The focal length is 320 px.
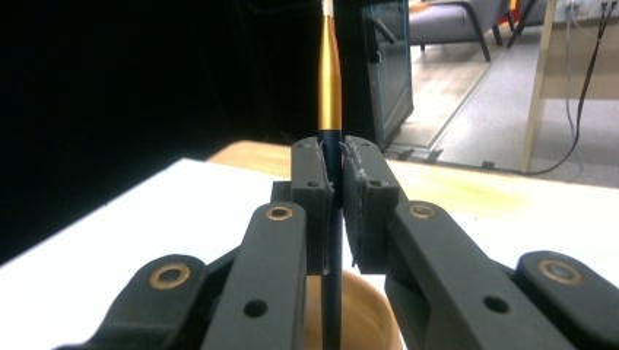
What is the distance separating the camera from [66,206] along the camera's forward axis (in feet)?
3.022

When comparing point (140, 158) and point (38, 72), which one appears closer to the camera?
point (38, 72)

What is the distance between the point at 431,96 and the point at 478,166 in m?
1.003

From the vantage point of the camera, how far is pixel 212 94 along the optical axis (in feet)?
4.223

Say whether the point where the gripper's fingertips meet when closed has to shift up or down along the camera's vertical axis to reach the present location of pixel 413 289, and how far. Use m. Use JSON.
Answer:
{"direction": "down", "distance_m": 0.020}

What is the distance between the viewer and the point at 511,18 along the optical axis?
10.672 ft

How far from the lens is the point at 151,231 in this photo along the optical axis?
1.074 feet

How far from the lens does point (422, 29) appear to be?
286.6 cm

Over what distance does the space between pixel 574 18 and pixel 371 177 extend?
1334 millimetres

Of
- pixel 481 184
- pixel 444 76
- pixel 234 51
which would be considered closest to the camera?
pixel 481 184

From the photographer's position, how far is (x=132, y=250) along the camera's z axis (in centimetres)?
30.7

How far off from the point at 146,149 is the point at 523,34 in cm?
379.1

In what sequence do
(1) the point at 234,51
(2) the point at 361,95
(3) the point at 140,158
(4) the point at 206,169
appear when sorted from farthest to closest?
(2) the point at 361,95 > (1) the point at 234,51 > (3) the point at 140,158 > (4) the point at 206,169

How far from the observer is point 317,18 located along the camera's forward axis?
3.666ft

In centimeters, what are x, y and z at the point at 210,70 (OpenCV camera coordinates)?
(-38.9, -41.3, 125.5)

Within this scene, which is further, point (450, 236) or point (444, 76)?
point (444, 76)

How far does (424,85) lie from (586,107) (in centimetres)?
109.2

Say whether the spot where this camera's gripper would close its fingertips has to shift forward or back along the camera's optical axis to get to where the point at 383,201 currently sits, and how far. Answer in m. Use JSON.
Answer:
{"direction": "back", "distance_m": 0.032}

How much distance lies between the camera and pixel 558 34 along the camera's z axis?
1.052m

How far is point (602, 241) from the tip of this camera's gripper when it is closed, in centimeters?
21.7

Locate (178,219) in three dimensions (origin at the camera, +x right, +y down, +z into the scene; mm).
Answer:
(-138, 48, 336)

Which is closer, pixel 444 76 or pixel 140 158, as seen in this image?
pixel 140 158

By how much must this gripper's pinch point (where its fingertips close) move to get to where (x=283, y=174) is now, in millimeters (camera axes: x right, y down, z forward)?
(-41, -7, 290)

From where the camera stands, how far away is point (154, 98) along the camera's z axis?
1089mm

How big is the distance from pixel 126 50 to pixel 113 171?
15.20 inches

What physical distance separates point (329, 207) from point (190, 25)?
4.242 ft

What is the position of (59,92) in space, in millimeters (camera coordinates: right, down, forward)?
(-690, -227, 869)
